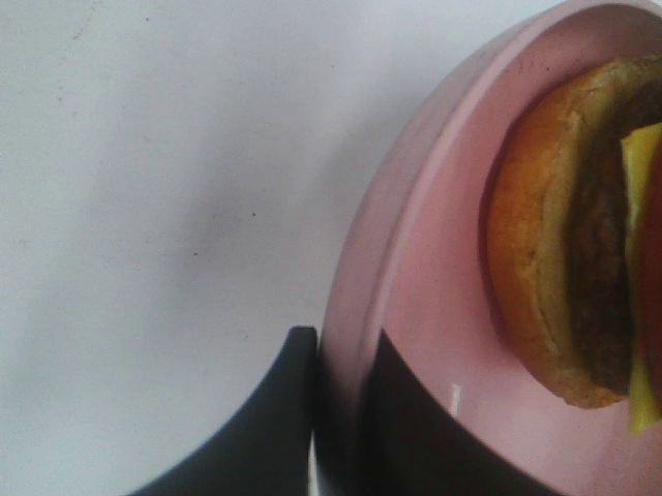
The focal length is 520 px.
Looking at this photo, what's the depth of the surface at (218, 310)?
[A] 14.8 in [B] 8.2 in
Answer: [B]
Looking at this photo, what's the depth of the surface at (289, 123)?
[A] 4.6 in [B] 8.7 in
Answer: [B]
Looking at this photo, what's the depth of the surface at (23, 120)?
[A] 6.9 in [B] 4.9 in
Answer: [A]
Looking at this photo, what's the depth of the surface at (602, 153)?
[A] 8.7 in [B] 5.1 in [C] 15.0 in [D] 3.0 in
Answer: [B]
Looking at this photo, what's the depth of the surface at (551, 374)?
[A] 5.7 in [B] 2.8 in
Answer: [A]
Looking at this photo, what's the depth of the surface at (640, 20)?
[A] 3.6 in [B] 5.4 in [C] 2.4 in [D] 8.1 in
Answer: [B]
